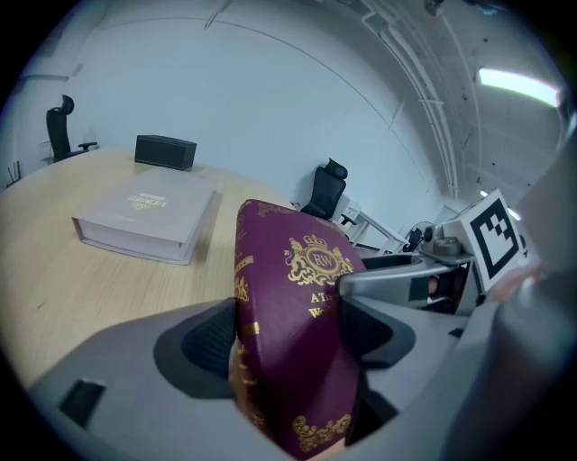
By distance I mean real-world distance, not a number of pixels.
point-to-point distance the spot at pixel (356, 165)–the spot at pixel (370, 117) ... 0.70 meters
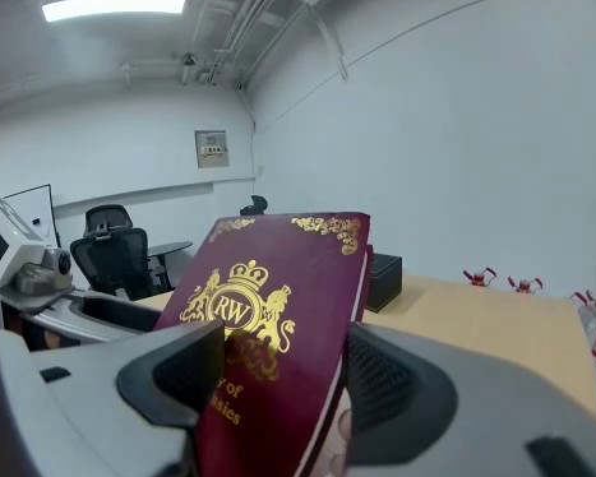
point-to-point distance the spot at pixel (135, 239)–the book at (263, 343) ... 1.36 meters
